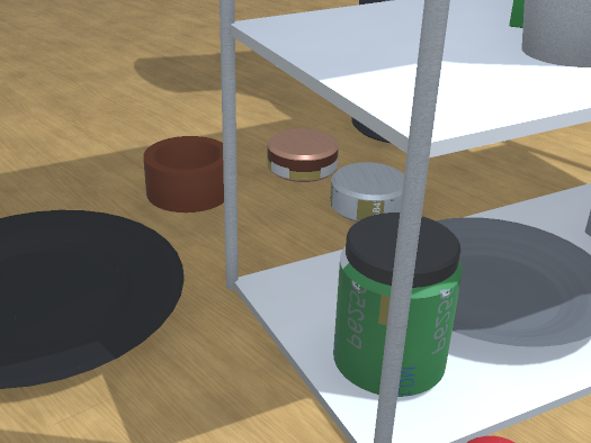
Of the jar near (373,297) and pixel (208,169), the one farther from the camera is pixel (208,169).
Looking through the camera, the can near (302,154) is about 86.1 centimetres away.
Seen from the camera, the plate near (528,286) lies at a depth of 68.7 centimetres.
